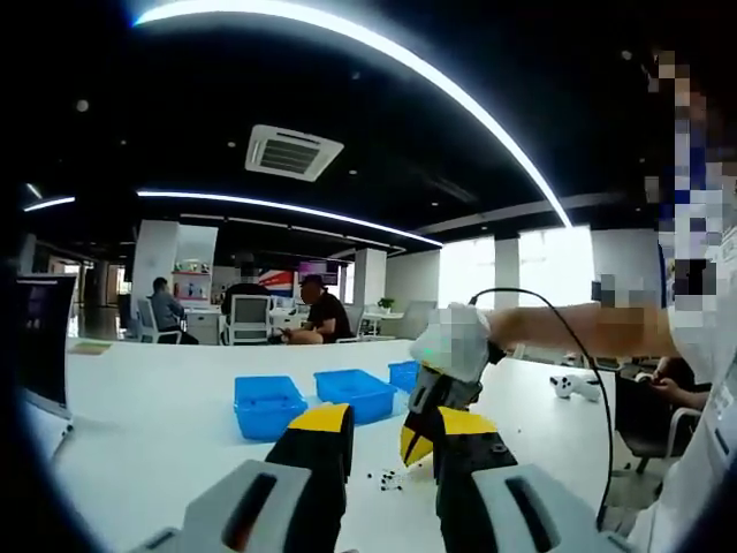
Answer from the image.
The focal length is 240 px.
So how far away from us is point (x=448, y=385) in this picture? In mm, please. Estimated at 279 mm.
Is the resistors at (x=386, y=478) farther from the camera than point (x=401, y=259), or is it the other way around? Farther: point (x=401, y=259)
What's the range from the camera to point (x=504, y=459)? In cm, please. I'd say 6.5 cm.
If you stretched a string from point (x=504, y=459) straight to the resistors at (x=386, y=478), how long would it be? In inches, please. They're about 10.0 in apart.
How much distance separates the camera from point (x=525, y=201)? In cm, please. About 337.2 cm from the camera.
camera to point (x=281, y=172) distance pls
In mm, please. Looks like 2394 mm.
